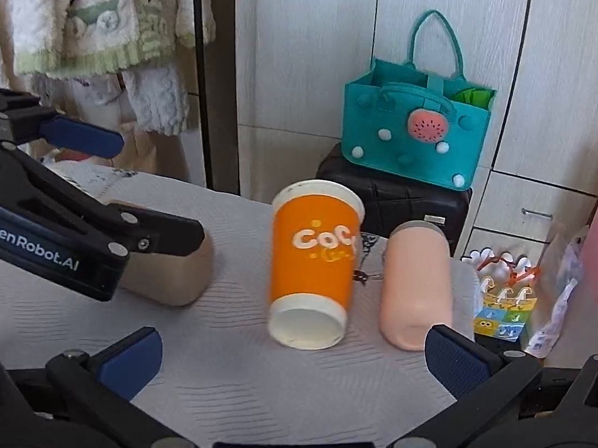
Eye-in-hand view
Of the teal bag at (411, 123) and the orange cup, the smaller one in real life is the orange cup.
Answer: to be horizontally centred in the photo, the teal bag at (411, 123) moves left.
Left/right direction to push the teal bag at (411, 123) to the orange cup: left.
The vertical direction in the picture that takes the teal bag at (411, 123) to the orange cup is down.
